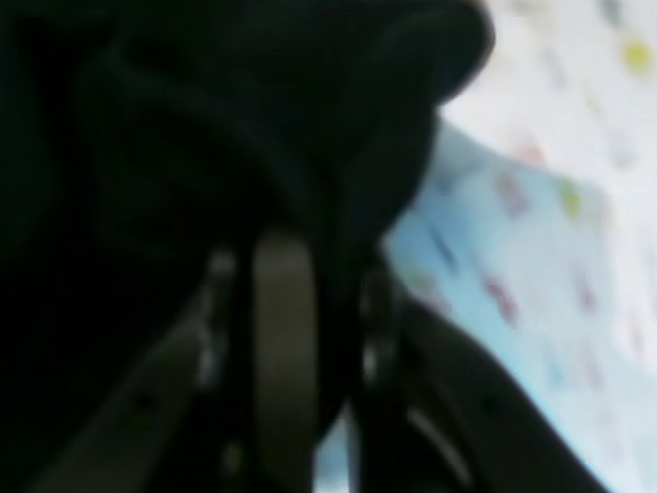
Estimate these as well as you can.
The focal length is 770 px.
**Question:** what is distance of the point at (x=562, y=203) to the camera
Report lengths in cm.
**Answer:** 29.4 cm or so.

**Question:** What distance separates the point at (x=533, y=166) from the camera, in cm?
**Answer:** It's 29.9 cm away.

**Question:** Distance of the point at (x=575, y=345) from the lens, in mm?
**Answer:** Roughly 284 mm from the viewpoint.

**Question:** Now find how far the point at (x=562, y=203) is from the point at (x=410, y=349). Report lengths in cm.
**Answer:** Looks like 21.9 cm.

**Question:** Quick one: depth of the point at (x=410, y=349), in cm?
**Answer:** The camera is 9.1 cm from the point at (x=410, y=349).

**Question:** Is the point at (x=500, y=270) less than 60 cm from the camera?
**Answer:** yes

